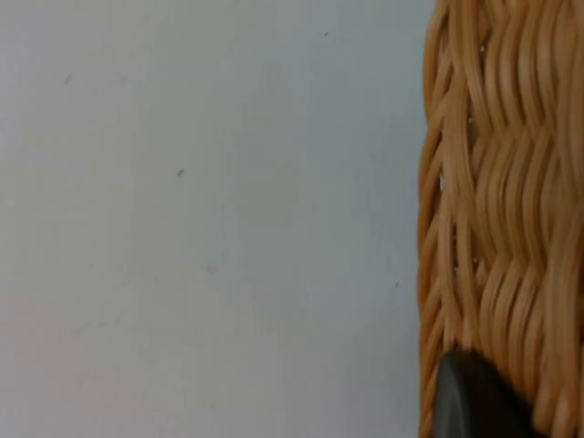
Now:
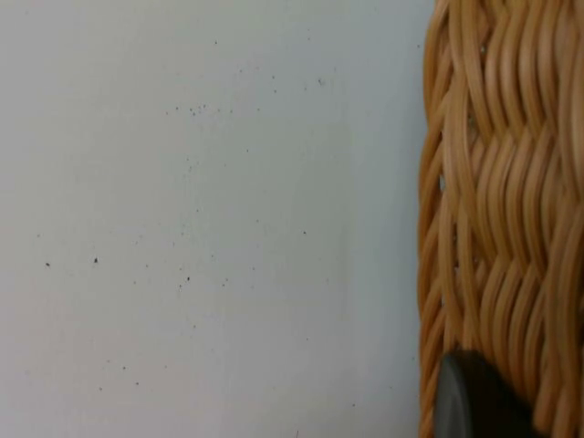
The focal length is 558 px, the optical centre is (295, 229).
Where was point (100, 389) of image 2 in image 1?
out of view
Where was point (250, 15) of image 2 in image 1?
[128, 232]
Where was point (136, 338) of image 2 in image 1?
out of view
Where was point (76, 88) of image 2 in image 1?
out of view
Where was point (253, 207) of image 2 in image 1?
[150, 413]
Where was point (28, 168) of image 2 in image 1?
out of view
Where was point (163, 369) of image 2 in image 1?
out of view
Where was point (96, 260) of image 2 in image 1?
out of view
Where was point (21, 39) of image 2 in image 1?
out of view
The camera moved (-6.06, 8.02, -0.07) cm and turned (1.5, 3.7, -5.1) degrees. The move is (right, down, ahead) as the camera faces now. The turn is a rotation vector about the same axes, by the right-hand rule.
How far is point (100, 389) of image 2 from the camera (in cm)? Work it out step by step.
In image 1: out of view, so can't triangulate
Estimated depth ≈ 18.7 cm
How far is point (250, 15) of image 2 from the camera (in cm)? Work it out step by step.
In image 1: (128, 232)
Lens distortion: small
With the camera's turn undone = (128, 232) rotated by (-1.5, -3.7, 5.1) degrees = (88, 230)
Shift in y = 230 − 15 = 215 px
Pixels from centre = 230 − 229 = 1 px
Depth = (focal length × move down − pixels from centre × move ahead) / shift = (558 × 8.02 − 1 × (-0.07)) / 215 = (4475.16 − (-0.07)) / 215 = 4475.23 / 215 = 20.8 cm
